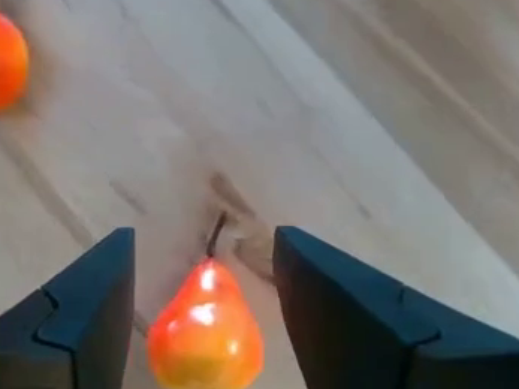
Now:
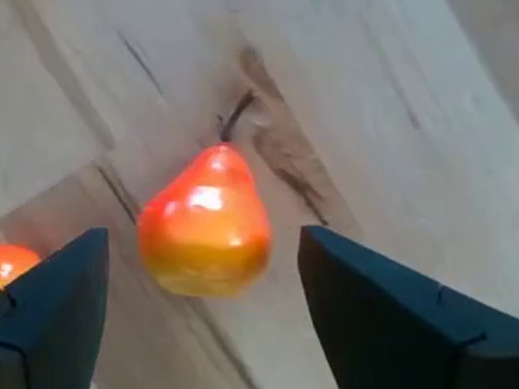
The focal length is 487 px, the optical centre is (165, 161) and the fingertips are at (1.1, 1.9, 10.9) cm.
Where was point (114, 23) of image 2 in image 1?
[101, 167]
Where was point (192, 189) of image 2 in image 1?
[190, 307]
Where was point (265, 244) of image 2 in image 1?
[256, 346]
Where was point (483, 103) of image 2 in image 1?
[418, 192]
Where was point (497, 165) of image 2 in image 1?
[442, 242]
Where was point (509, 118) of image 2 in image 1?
[443, 201]
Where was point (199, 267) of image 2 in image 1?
[204, 374]
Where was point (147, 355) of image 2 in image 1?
out of view
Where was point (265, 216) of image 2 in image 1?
[253, 323]
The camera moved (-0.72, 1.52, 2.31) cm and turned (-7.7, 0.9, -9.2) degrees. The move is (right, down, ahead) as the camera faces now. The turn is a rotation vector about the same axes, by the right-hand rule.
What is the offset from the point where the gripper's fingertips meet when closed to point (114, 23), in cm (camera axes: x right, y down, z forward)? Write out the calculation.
Same point in image 1: (101, 167)
Lens distortion: small
With the camera's turn undone = (101, 167) rotated by (7.7, -0.9, 9.2) degrees = (98, 90)
Disparity in y = 90 − 23 = 67 px
Pixels from centre = 90 − 161 = -71 px
Depth = (focal length × move down − pixels from centre × move ahead) / disparity = (487 × 1.52 − (-71) × 2.31) / 67 = (740.24 − (-164.01)) / 67 = 904.25 / 67 = 13.5 cm
Right of the camera = (x − centre x) × depth / focal length = (114 − 165) × 13.5 / 487 = -1.4 cm
Down from the camera = (y − centre y) × depth / focal length = (23 − 161) × 13.5 / 487 = -3.8 cm
Offset = (right, down, depth) − fingertips = (-1.4, -3.8, 13.5) − (1.1, 1.9, 10.9) = (-2.5, -5.7, 2.6) cm
Between the fingers? no
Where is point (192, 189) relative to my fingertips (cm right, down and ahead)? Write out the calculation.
Same point in image 1: (190, 307)
Lens distortion: small
With the camera's turn undone = (190, 307) rotated by (7.7, -0.9, 9.2) degrees = (164, 240)
Disparity in y = 240 − 189 = 51 px
Pixels from centre = 240 − 161 = 79 px
Depth = (focal length × move down − pixels from centre × move ahead) / disparity = (487 × 1.52 − 79 × 2.31) / 51 = (740.24 − 182.49) / 51 = 557.75 / 51 = 10.9 cm
Right of the camera = (x − centre x) × depth / focal length = (192 − 165) × 10.9 / 487 = 0.6 cm
Down from the camera = (y − centre y) × depth / focal length = (189 − 161) × 10.9 / 487 = 0.6 cm
Offset = (right, down, depth) − fingertips = (0.6, 0.6, 10.9) − (1.1, 1.9, 10.9) = (-0.5, -1.3, 0.0) cm
Between the fingers? maybe
